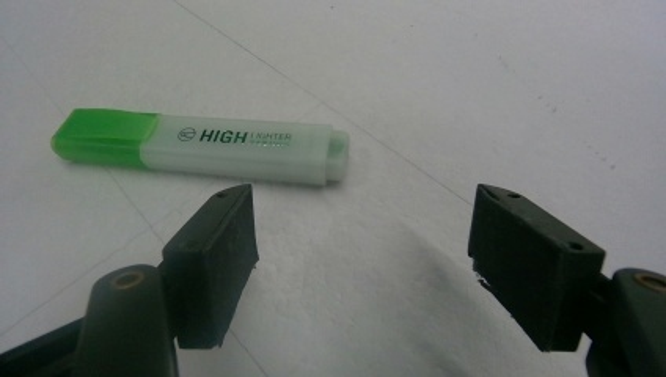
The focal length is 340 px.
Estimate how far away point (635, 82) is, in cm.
17.4
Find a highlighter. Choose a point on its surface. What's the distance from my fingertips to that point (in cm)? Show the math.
Where the fingertips would meet: pixel (359, 208), depth ~ 11.2 cm
Highlighter: pixel (204, 146), depth ~ 13.6 cm
Ahead = object depth - fingertip depth = 13.6 - 11.2 = 2.4 cm
Right of the fingertips ~ -6.0 cm
Down from the fingertips ~ -2.3 cm
Distance = sqrt(ahead**2 + right**2 + down**2) = sqrt(2.4**2 + (-6.0)**2 + (-2.3)**2) = 6.9 cm
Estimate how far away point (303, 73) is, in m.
0.180
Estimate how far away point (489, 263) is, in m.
0.088
